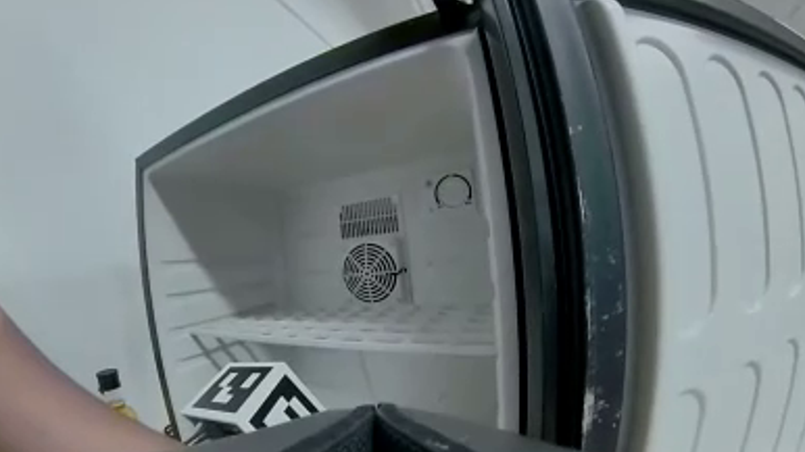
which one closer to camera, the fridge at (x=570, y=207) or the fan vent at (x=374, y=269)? the fridge
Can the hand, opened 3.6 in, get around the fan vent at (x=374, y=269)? yes
